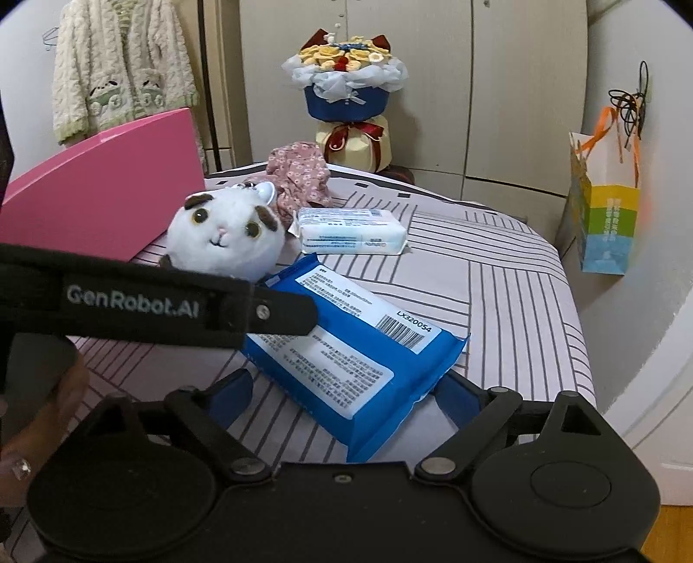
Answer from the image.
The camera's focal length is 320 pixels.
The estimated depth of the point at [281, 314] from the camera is 5.1 inches.
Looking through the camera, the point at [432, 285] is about 8.7 inches away.
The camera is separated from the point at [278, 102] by 34.5 inches.
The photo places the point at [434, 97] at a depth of 29.6 inches.
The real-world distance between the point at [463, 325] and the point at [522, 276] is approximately 3.5 inches.
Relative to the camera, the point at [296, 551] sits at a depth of 1.5 inches.
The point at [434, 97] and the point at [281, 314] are 35.2 inches apart.
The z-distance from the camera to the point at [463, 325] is 7.5 inches.
